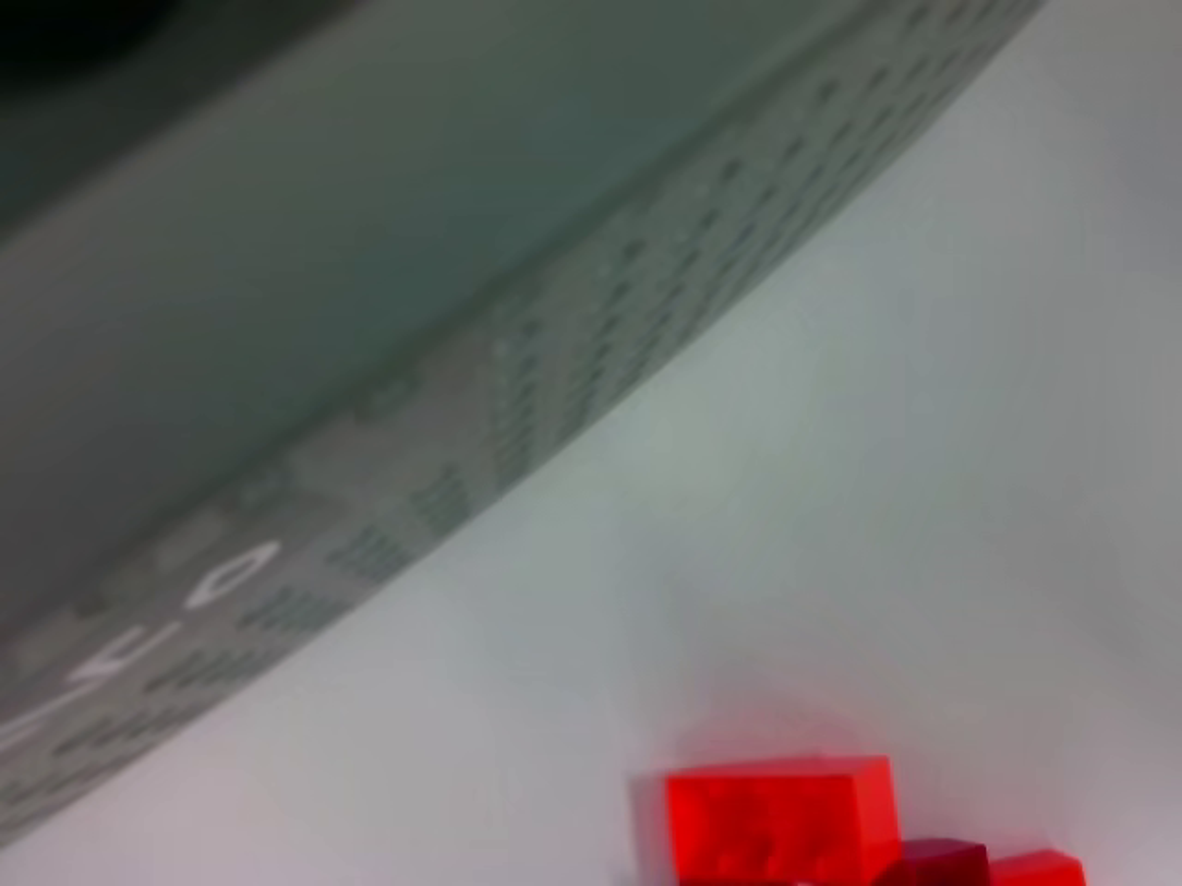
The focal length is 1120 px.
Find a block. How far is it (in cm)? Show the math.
Position in the image: (809, 820)
Opposite edges: (669, 821), (896, 821)
Size in the image = 896 − 669 = 227 px
Real size ≈ 3.7 cm
Depth = focal length × real size ÷ size in the image = 1120 × 3.7 ÷ 227 = 18.3 cm
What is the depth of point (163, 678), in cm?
11.6
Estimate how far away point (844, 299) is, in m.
0.20
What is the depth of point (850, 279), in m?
0.20
